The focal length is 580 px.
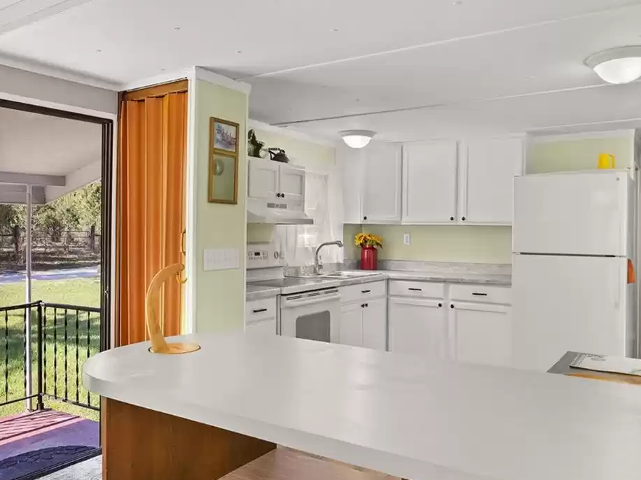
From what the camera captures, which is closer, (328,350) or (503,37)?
(328,350)

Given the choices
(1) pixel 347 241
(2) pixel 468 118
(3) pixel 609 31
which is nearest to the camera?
(3) pixel 609 31

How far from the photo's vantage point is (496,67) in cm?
312

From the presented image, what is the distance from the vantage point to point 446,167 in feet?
18.1

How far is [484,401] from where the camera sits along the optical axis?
120cm

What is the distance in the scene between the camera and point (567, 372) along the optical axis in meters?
2.23

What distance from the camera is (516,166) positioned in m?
5.14

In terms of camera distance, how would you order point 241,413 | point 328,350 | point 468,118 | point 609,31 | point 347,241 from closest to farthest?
point 241,413
point 328,350
point 609,31
point 468,118
point 347,241

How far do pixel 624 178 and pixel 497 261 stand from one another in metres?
1.66

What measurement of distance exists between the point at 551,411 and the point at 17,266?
9.97ft

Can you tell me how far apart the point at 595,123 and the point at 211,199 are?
3173 mm

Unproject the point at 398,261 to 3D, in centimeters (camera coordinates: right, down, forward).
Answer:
(85, 24, 622)

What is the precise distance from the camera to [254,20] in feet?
8.09

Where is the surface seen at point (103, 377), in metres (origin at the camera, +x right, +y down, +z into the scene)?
(-0.52, 0.33, 1.40)

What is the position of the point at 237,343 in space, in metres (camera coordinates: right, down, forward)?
(-0.26, 0.33, 1.81)

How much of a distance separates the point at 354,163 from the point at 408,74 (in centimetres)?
273

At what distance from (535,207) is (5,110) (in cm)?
372

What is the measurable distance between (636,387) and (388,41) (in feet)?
6.28

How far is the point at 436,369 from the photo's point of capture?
1.47 metres

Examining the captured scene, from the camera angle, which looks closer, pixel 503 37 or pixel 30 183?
pixel 503 37

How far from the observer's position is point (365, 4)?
7.42 ft

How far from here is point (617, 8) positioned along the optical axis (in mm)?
2276

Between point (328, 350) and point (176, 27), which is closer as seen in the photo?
point (328, 350)
